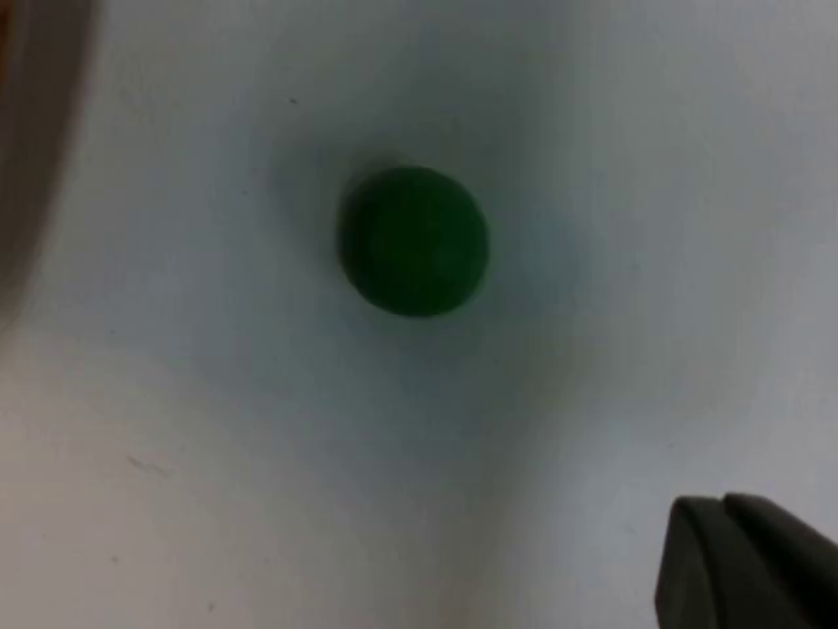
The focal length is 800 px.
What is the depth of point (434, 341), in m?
0.260
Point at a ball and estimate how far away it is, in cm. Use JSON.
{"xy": [415, 239], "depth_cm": 22.7}
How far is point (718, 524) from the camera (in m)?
0.107
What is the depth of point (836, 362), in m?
0.251
